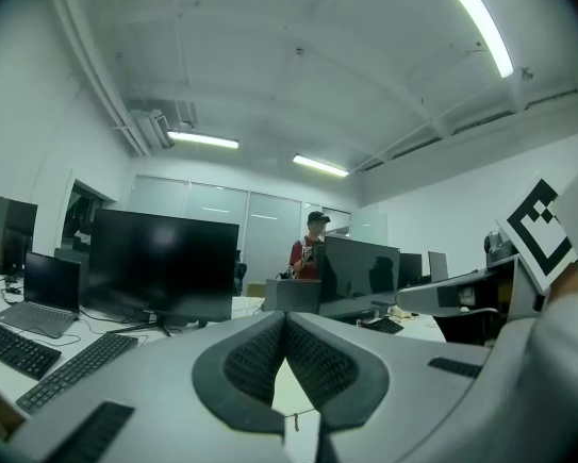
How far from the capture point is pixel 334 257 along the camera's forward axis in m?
0.708

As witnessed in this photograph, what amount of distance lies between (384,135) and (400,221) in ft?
6.372

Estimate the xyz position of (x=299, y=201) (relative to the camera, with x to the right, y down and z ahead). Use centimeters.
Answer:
(25.6, -71.8, 383.1)

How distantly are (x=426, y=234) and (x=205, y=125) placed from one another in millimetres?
5113

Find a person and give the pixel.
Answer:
(311, 245)

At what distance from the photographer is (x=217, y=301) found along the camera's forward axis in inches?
20.89

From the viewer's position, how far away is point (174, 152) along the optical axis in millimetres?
2894

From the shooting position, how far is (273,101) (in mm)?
2457

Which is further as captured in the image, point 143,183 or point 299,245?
point 143,183

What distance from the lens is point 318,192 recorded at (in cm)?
408.2

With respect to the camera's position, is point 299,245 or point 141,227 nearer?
point 141,227

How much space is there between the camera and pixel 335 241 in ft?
2.363

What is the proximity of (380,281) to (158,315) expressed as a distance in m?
1.128

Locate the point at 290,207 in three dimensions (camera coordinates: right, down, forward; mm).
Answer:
(25, -573, 3727)

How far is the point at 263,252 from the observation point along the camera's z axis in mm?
3344

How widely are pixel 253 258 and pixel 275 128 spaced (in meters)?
2.826

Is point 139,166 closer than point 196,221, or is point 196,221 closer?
point 196,221

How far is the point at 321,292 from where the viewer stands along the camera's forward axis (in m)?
0.663
